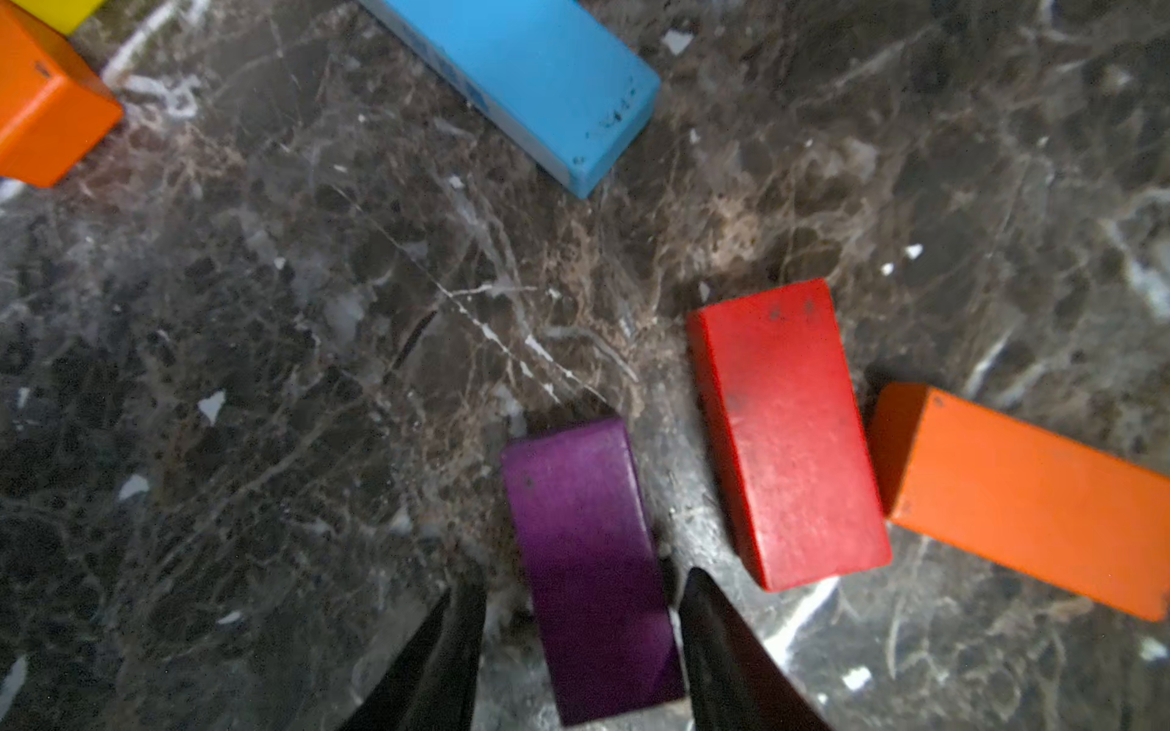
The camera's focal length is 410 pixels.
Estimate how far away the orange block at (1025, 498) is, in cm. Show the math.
Physical size ≈ 2.9 cm
Edge pixels: (1000, 565), (1050, 432)
Size in the image = √((1050 − 1000)² + (565 − 432)²) = 142 px
Distance from the camera = focal length × physical size ÷ size in the image = 410 × 2.9 ÷ 142 = 8.4 cm
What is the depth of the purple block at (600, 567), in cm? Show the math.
Physical size ≈ 2.9 cm
Edge pixels: (527, 586), (657, 553)
Size in the image = √((657 − 527)² + (586 − 553)²) = 134 px
Distance from the camera = focal length × physical size ÷ size in the image = 410 × 2.9 ÷ 134 = 8.9 cm
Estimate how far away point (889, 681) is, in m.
0.10
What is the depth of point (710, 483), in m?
0.10
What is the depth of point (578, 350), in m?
0.10
